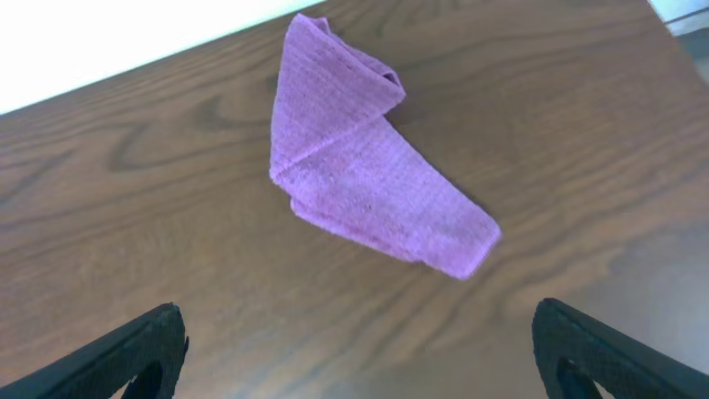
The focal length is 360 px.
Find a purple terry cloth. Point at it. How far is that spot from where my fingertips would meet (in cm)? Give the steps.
Where the fingertips would meet: at (350, 330), depth ≈ 9.5 cm
Purple terry cloth: at (368, 192), depth ≈ 30.6 cm
Forward = object depth − fingertip depth = 30.6 − 9.5 = 21.1 cm
Right of the fingertips ≈ 1.5 cm
Down from the fingertips ≈ -4.0 cm
Distance = √(forward² + right² + down²) = √(21.1² + 1.5² + (-4.0)²) = 21.5 cm
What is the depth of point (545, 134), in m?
0.329
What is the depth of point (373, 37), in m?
0.358
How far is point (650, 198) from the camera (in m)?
0.313
